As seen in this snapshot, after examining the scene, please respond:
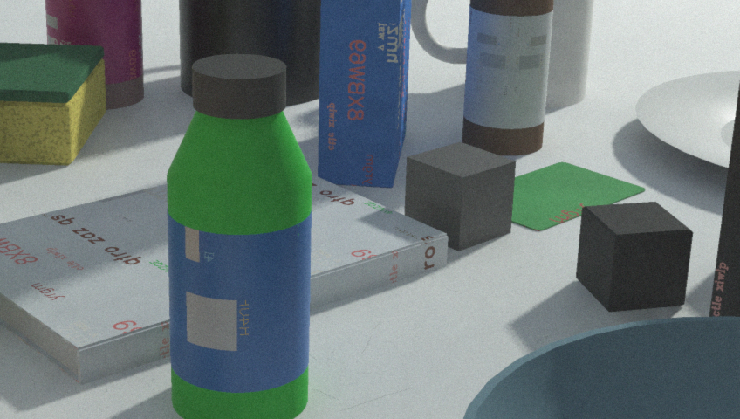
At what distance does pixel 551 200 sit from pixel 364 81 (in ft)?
0.352

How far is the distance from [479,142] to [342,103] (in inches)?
3.93

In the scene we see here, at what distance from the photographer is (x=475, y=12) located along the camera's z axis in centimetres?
73.2

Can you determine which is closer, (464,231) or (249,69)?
(249,69)

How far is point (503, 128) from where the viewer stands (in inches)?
29.22

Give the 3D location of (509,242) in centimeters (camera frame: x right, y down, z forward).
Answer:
(6.3, 1.5, 63.5)

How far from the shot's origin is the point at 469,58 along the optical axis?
0.744 m

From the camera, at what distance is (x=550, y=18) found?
0.733 metres

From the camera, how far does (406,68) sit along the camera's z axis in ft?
2.433

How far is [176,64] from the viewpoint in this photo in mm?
896

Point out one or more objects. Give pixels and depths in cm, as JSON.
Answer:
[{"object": "bottle", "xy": [239, 248], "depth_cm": 44.8}, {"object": "block", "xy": [461, 193], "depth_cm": 61.4}]

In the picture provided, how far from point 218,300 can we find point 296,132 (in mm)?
327

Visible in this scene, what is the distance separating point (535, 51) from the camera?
731 millimetres

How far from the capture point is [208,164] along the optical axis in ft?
1.456

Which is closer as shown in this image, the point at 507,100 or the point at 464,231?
the point at 464,231

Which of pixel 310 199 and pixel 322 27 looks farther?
pixel 322 27

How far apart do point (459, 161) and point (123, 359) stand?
0.193 m

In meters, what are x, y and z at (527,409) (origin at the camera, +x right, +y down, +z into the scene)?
(0.047, 0.060, 0.420)
